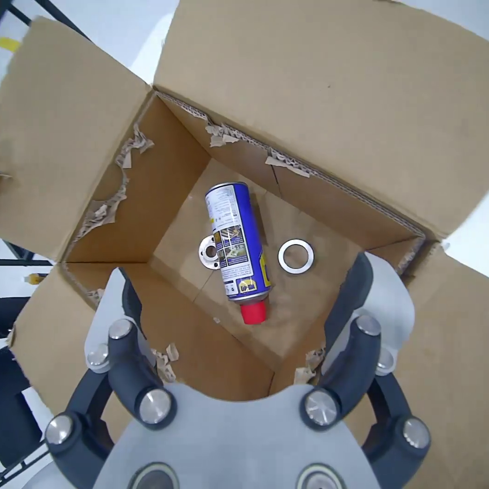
Operator: how wide is the spray can at (238, 241), more than 5 inches? Answer yes or no.
Robot: no
Operator: Which is further into the scene, the flange at (207, 253) or the spray can at (238, 241)?
Robot: the flange
Operator: What is the longest dimension of the spray can at (238, 241)?
Robot: 7.7 inches
